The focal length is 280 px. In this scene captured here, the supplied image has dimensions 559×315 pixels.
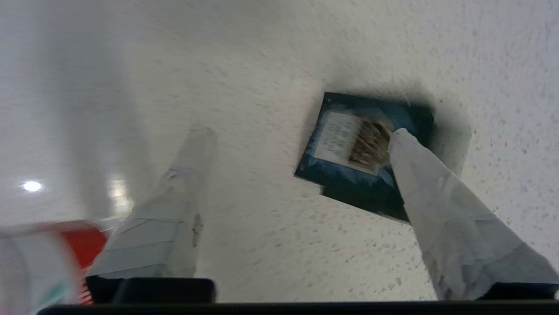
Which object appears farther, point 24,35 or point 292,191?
point 24,35

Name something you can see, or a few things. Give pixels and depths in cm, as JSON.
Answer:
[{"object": "sachet", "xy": [349, 162], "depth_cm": 20.0}]

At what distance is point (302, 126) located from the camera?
8.74 inches

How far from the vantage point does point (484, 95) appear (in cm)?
20.7

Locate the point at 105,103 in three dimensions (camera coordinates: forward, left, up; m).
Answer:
(0.249, 0.155, 0.049)

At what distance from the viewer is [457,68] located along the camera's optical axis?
0.21m

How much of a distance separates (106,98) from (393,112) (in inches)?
9.49

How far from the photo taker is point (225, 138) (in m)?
0.23

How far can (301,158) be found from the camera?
216mm

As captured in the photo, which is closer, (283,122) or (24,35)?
(283,122)

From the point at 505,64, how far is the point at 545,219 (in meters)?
0.11

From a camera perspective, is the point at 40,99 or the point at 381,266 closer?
the point at 381,266

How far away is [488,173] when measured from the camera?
7.81 inches

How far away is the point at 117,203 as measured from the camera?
0.760ft

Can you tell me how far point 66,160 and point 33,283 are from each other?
6.41 inches

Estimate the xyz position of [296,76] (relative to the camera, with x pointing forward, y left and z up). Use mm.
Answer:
(230, -14, 67)

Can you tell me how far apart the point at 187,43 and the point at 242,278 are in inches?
7.98

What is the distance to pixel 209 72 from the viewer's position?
9.48 inches
